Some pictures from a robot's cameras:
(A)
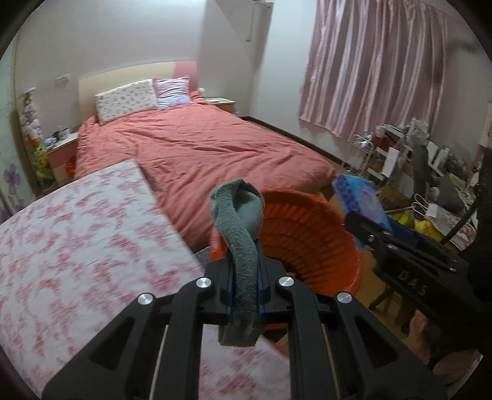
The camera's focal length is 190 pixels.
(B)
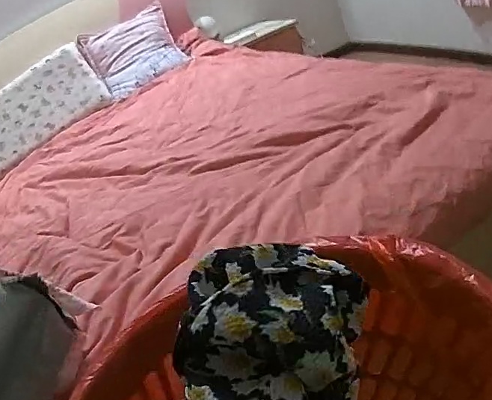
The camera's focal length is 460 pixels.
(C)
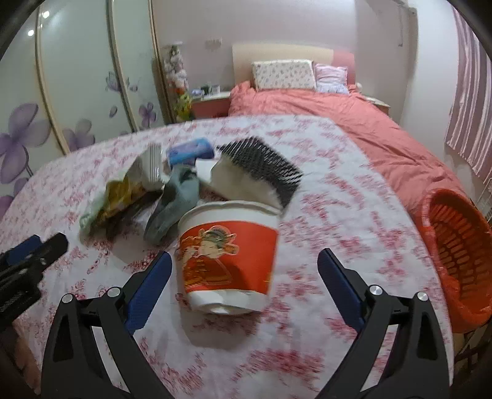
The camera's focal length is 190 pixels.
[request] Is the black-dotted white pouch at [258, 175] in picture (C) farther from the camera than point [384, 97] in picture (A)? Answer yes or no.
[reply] No
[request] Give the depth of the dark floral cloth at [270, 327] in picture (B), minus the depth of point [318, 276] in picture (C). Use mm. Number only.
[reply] -62
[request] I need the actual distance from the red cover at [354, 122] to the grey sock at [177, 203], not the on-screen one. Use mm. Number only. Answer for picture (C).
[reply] 1334
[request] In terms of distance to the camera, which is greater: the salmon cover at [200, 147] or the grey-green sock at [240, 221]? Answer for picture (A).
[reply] salmon cover
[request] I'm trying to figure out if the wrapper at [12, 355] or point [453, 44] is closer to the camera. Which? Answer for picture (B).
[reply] wrapper at [12, 355]
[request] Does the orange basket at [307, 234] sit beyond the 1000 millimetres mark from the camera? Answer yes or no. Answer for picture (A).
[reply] No
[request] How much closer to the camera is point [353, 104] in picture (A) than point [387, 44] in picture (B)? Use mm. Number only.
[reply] 1053
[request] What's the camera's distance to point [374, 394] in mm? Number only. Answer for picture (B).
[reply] 327
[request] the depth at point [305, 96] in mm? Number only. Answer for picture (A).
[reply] 2148
